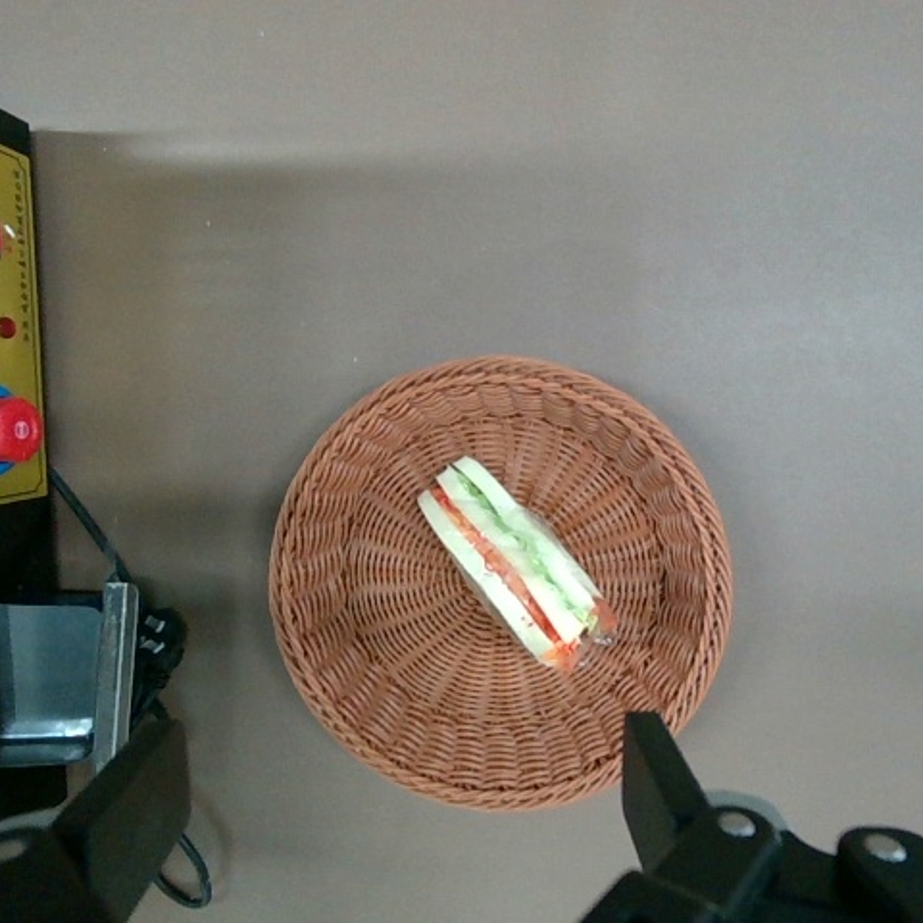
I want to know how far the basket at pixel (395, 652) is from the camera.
Approx. 20.4 inches
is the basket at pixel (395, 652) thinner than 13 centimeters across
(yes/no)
No
